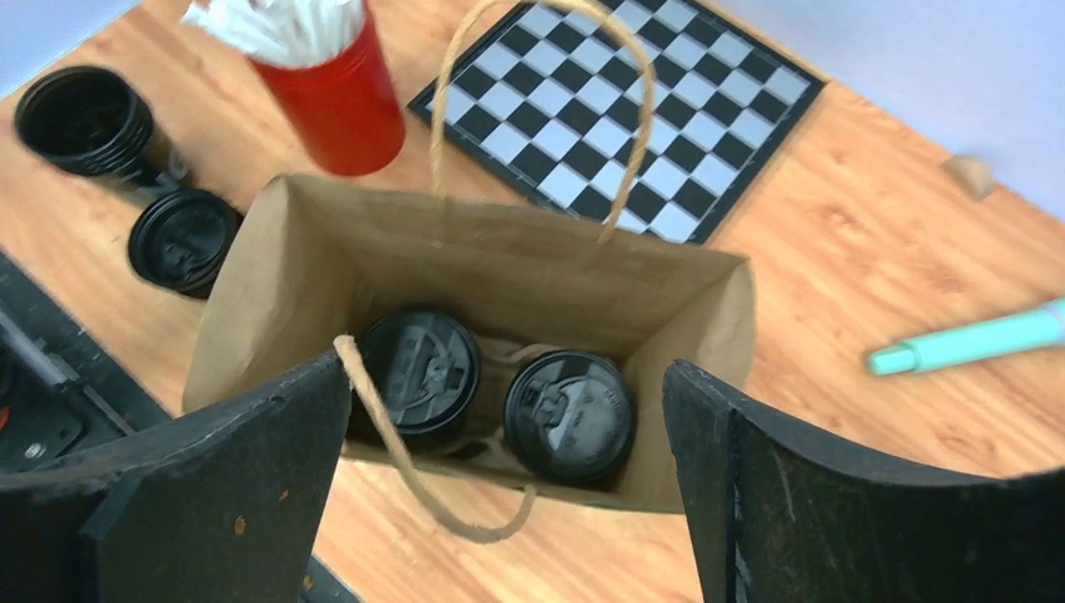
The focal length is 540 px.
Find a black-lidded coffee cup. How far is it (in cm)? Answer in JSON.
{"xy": [87, 126], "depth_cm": 46.2}
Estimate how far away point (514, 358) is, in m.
0.451
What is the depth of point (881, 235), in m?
0.543
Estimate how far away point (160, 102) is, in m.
0.557
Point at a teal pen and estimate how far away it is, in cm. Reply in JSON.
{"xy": [1022, 332], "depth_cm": 48.1}
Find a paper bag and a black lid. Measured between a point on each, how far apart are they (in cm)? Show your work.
Paper bag: pixel (349, 251), depth ≈ 30.1 cm
Black lid: pixel (567, 411), depth ≈ 35.7 cm
Difference in the image plane ≈ 16.1 cm
Depth difference = 35.7 - 30.1 = 5.6 cm
Distance = √(difference in the image plane² + depth difference²) = √(16.1² + 5.6²) = 17.0 cm
